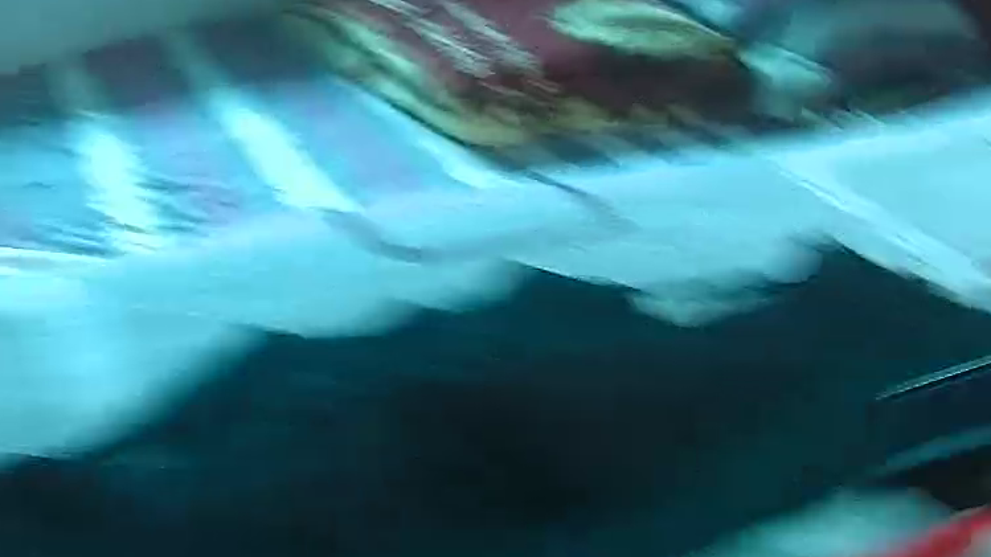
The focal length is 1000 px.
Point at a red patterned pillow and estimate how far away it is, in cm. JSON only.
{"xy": [525, 49], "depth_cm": 125.2}
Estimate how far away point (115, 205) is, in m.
1.085
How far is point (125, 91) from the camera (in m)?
1.424
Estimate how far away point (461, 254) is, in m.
0.377
